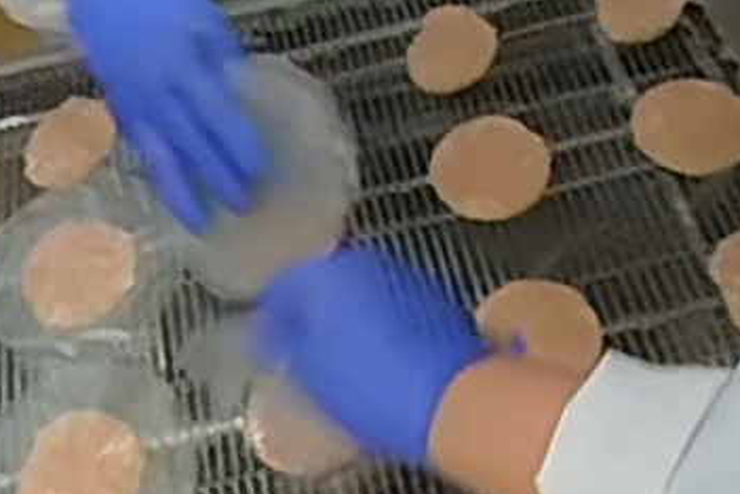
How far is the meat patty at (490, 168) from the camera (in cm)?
79.5
